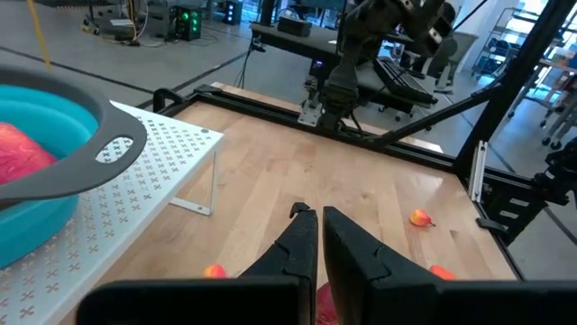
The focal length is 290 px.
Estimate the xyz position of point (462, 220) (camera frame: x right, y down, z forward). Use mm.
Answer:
(347, 111, 584)

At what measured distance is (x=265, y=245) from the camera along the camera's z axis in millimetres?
421

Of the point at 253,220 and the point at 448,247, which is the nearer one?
the point at 253,220

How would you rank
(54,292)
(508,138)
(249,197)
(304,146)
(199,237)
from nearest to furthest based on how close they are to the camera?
1. (54,292)
2. (199,237)
3. (249,197)
4. (304,146)
5. (508,138)

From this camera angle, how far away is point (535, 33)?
1.922ft

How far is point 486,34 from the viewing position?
451.3cm

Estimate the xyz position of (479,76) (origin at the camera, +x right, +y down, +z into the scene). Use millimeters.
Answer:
(3026, -1431, 4642)

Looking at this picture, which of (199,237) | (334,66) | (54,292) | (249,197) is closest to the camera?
(54,292)

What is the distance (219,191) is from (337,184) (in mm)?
238

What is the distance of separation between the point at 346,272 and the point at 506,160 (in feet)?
12.684

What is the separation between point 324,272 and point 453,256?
24.4cm

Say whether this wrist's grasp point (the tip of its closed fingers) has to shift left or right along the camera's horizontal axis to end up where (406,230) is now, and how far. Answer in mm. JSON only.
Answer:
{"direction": "right", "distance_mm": 196}

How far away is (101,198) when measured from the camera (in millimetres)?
245

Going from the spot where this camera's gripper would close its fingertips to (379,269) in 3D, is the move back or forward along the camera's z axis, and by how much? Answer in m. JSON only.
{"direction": "back", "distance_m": 0.048}

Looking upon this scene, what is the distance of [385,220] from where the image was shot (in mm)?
531

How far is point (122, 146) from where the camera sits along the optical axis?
18.7cm

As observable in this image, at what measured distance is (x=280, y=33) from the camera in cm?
117.0

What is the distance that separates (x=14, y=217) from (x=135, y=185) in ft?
0.383

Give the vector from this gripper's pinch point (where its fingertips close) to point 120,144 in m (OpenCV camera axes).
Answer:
(-0.121, -0.032, 0.079)

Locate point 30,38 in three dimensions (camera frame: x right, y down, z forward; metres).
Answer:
(-2.961, -1.443, 3.287)

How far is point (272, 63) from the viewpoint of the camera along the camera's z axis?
440.3 cm

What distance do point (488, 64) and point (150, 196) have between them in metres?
5.557

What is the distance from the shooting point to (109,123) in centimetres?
19.5

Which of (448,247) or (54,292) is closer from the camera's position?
(54,292)

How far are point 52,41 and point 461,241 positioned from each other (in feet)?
14.717

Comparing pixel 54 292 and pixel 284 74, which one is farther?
pixel 284 74

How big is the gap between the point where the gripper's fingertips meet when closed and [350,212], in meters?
0.435
